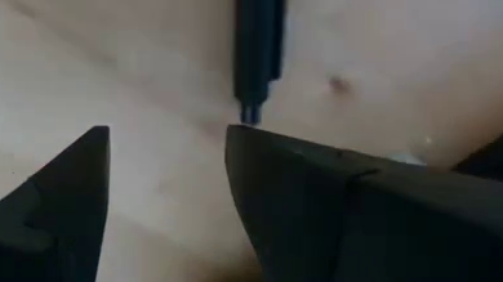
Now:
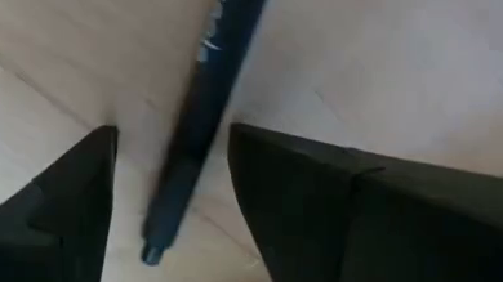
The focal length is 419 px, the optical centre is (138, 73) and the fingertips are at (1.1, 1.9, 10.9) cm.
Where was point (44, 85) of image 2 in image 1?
[85, 41]
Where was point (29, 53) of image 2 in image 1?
[69, 14]
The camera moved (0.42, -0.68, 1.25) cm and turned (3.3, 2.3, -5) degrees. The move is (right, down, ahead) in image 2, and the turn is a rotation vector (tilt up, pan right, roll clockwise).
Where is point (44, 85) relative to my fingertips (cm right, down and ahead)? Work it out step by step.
In image 1: (85, 41)
Lens distortion: small
Corrected for the turn = (85, 41) rotated by (-3.3, -2.3, 5) degrees = (70, 60)
Shift in x = 70 − 44 = 26 px
Pixels from centre = 70 − 138 = -68 px
Depth = (focal length × move right − pixels from centre × move ahead) / shift = (419 × 0.42 − (-68) × 1.25) / 26 = (175.98 − (-85)) / 26 = 260.98 / 26 = 10.0 cm
Right of the camera = (x − centre x) × depth / focal length = (44 − 138) × 10.0 / 419 = -2.2 cm
Down from the camera = (y − centre y) × depth / focal length = (85 − 73) × 10.0 / 419 = 0.3 cm
From the fingertips = (right, down, depth) − fingertips = (-2.2, 0.3, 10.0) − (1.1, 1.9, 10.9) = (-3.3, -1.6, -0.9) cm
Would the fingertips close on that exact spot? maybe
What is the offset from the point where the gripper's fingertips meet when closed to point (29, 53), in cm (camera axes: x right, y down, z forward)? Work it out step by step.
In image 1: (69, 14)
Lens distortion: small
Corrected for the turn = (69, 14) rotated by (-3.3, -2.3, 5) degrees = (57, 32)
Shift in x = 57 − 29 = 28 px
Pixels from centre = 57 − 138 = -81 px
Depth = (focal length × move right − pixels from centre × move ahead) / shift = (419 × 0.42 − (-81) × 1.25) / 28 = (175.98 − (-101.25)) / 28 = 277.23 / 28 = 9.9 cm
Right of the camera = (x − centre x) × depth / focal length = (29 − 138) × 9.9 / 419 = -2.6 cm
Down from the camera = (y − centre y) × depth / focal length = (53 − 73) × 9.9 / 419 = -0.5 cm
From the fingertips = (right, down, depth) − fingertips = (-2.6, -0.5, 9.9) − (1.1, 1.9, 10.9) = (-3.7, -2.4, -1.0) cm
Would the fingertips close on that exact spot? no
